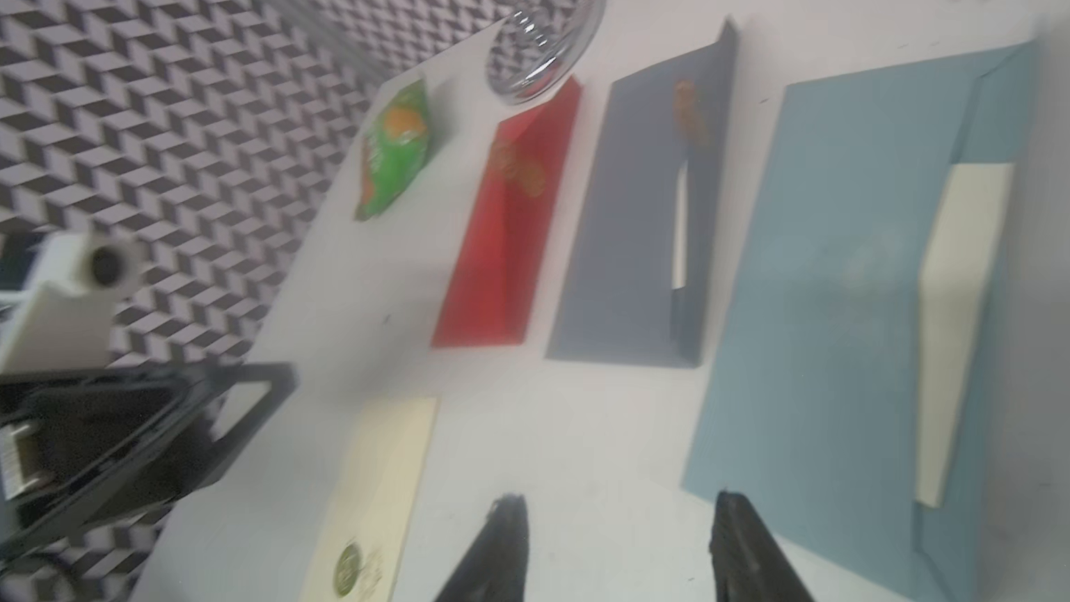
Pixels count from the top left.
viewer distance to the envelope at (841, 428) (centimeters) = 19
